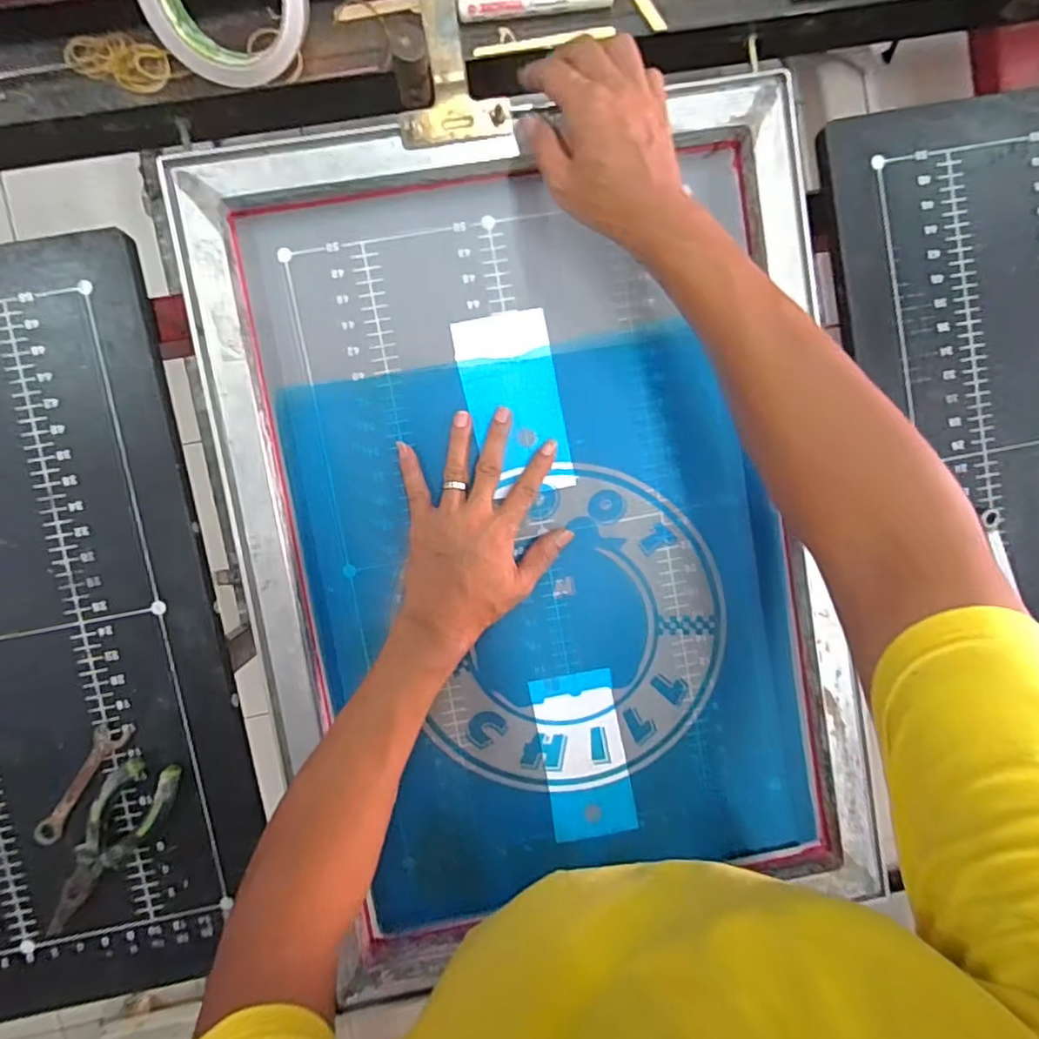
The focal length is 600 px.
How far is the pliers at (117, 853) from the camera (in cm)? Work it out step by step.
Edge pixels: (182, 771), (45, 936)
True size across the view ≈ 16.8 cm
Size in the image = sqrt((182 - 45)^2 + (936 - 771)^2) = 214 px
Depth = focal length * true size / size in the image = 600 * 16.8 / 214 = 47.1 cm
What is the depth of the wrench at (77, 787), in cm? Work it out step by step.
Edge pixels: (127, 724), (41, 845)
True size across the view ≈ 11.7 cm
Size in the image = sqrt((127 - 41)^2 + (845 - 724)^2) = 148 px
Depth = focal length * true size / size in the image = 600 * 11.7 / 148 = 47.4 cm
